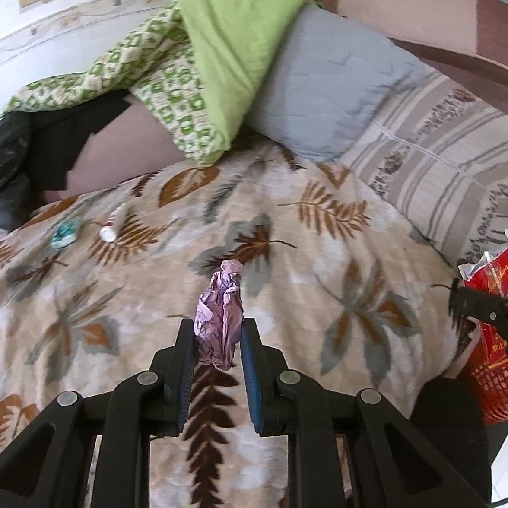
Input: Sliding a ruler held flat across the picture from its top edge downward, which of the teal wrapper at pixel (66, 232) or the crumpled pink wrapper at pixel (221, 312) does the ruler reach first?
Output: the teal wrapper
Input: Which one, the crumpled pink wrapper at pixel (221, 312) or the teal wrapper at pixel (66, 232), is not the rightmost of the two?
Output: the teal wrapper
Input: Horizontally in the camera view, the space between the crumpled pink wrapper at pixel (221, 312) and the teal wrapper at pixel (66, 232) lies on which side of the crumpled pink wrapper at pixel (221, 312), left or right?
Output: left
